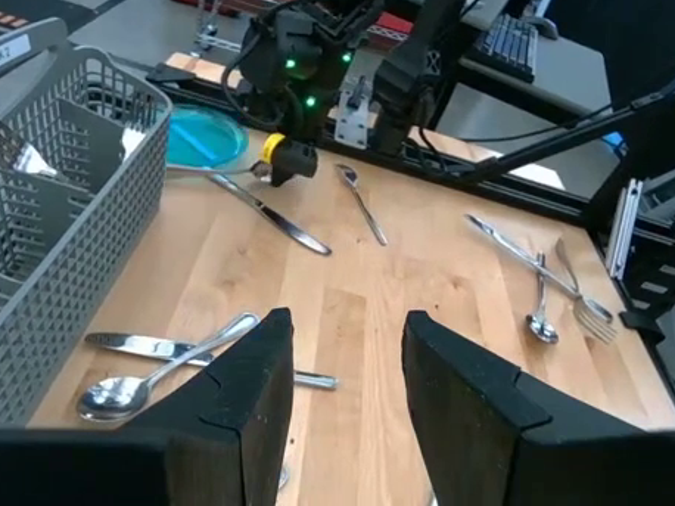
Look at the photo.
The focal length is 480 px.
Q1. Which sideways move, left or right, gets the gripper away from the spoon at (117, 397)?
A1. Right

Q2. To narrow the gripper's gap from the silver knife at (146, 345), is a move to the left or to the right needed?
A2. Left

